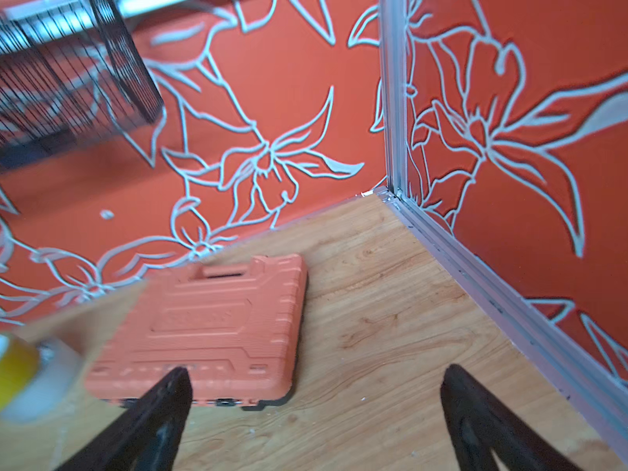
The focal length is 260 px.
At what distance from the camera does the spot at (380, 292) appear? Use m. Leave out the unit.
0.391
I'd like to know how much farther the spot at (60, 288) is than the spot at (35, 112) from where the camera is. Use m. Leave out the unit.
0.181
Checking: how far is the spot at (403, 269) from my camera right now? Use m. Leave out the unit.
0.412
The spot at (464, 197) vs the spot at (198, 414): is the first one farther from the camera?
Yes
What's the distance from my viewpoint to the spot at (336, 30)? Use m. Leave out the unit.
0.437
